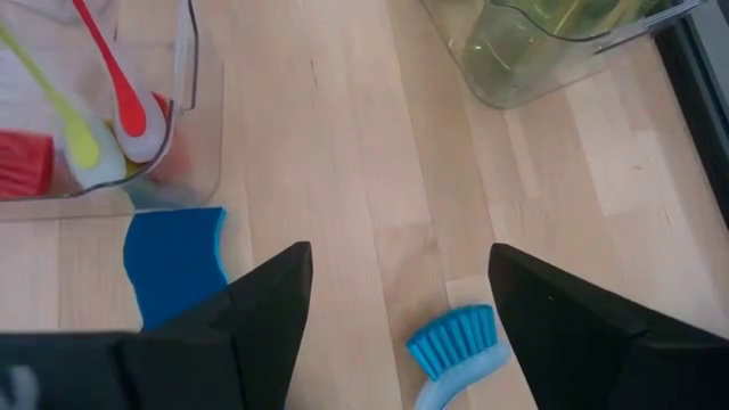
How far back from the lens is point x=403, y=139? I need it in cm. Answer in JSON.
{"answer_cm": 30.5}
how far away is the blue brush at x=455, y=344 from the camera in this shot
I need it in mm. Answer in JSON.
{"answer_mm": 249}
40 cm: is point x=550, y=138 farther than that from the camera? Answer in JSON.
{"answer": false}
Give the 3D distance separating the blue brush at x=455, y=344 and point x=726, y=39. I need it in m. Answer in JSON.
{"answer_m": 0.361}
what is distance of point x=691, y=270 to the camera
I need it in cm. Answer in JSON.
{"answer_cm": 29.4}
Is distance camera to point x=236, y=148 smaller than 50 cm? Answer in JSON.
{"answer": true}
